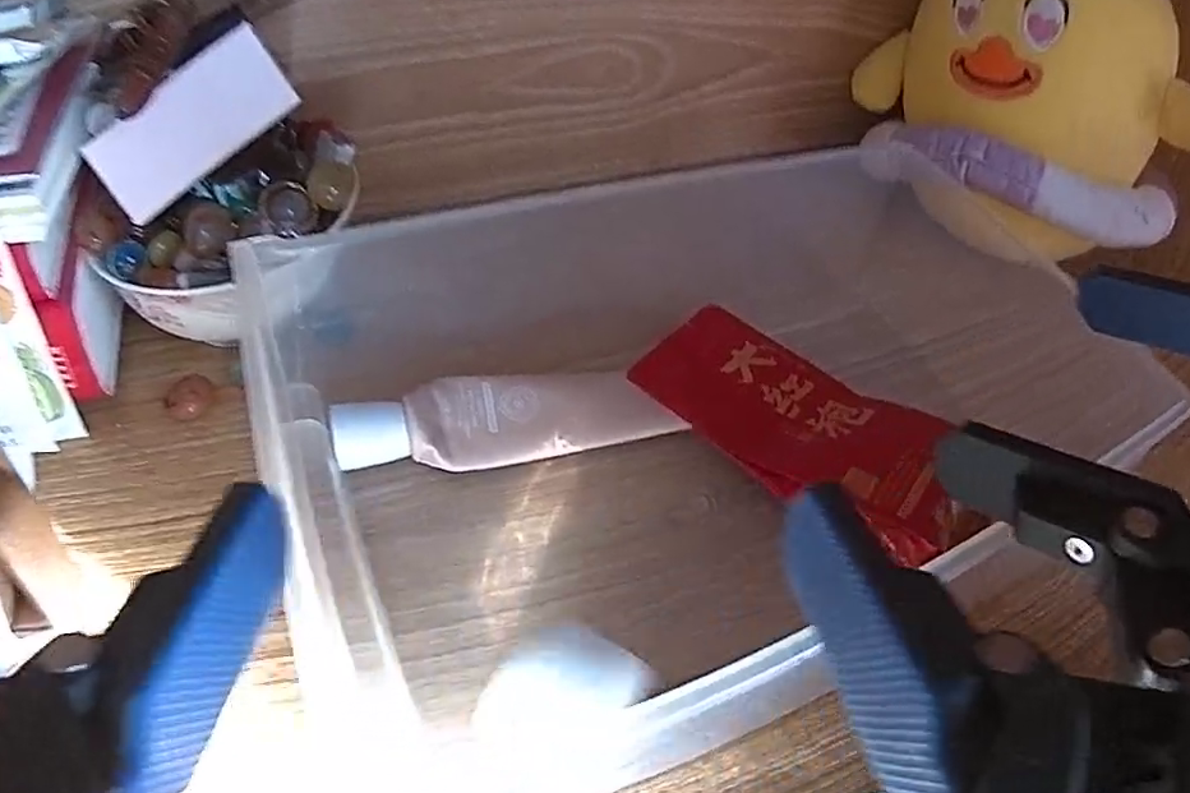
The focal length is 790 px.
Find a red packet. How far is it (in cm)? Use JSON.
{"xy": [797, 428], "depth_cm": 25.2}
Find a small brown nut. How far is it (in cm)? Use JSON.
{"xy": [188, 399], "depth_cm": 26.4}
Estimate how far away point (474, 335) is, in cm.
26.7
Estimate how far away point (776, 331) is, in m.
0.308
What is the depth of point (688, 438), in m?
0.260
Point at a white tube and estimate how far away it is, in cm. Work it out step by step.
Position in the image: (527, 416)
Edges: (331, 432), (668, 411)
Span in pixels = √((668 - 331)² + (432 - 411)²) = 338 px
Real span ≈ 11.1 cm
Distance from the camera = focal length · real span / span in pixels = 790 · 11.1 / 338 = 25.9 cm
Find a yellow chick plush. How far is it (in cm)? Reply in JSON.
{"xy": [1032, 75], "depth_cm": 29.2}
